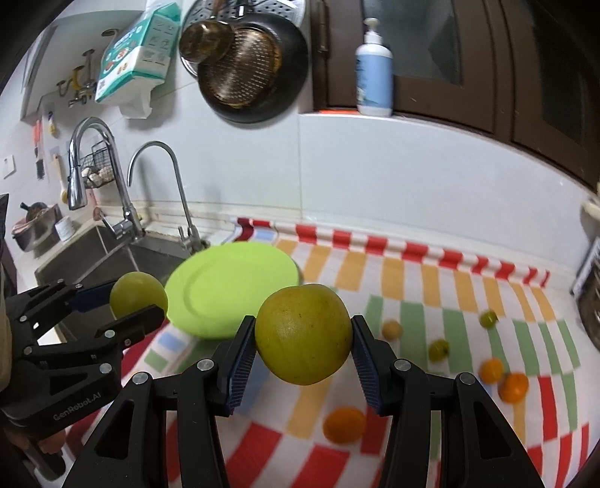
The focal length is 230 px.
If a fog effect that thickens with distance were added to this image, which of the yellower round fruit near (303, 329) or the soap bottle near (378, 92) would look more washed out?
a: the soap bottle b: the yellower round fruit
a
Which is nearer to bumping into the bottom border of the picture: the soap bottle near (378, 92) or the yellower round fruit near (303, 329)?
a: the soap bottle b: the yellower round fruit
b
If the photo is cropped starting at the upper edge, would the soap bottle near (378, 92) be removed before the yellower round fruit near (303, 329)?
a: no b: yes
b
